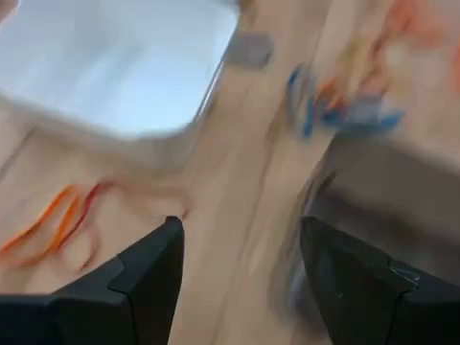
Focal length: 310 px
the white basket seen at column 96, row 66 distance from fingertips: 27 cm
